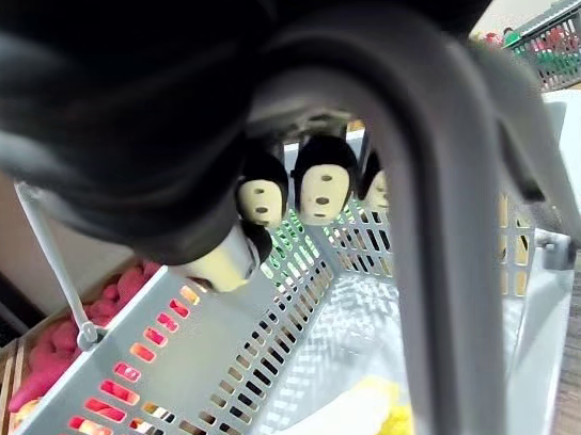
**Question:** What is the depth value of the grey handle seen at (440, 230)?
**Answer:** roughly 4.9 centimetres

**Question:** What's the depth of the point at (483, 138) in this frame?
**Answer:** roughly 4.7 centimetres

